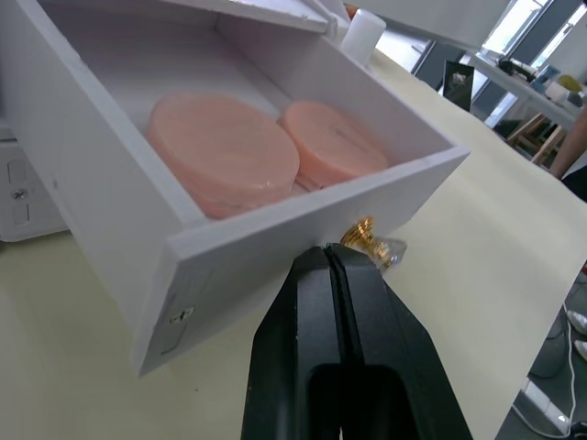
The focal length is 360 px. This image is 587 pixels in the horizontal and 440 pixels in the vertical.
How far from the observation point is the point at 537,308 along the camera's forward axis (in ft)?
0.971

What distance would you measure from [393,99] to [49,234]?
0.174 meters

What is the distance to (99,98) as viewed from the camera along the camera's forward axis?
77 mm

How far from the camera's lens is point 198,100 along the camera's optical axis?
14.1 cm

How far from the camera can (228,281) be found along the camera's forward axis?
0.078 meters

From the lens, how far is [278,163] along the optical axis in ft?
0.447

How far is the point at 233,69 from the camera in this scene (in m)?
0.209

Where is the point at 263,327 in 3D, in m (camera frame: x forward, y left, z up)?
(0.068, 0.005, -0.020)

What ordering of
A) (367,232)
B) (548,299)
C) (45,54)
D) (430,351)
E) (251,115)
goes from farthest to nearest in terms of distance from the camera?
(548,299), (251,115), (367,232), (45,54), (430,351)

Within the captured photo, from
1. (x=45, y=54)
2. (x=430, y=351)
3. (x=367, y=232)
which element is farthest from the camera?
(x=367, y=232)

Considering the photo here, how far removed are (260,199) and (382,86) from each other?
0.096 metres

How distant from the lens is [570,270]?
0.375 m

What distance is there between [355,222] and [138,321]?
0.208 ft

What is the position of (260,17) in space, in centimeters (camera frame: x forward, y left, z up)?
(15.9, 1.4, 8.9)

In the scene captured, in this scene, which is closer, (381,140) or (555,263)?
(381,140)

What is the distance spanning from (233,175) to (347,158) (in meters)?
0.060

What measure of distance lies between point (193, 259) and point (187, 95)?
97 mm

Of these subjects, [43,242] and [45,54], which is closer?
[45,54]

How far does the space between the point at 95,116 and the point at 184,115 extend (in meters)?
0.056

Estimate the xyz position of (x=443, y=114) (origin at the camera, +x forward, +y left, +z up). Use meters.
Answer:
(0.608, -0.255, 0.177)

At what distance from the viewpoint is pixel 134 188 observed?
0.072 metres

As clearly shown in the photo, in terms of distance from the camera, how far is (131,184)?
0.073 meters

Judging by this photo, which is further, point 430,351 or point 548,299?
point 548,299
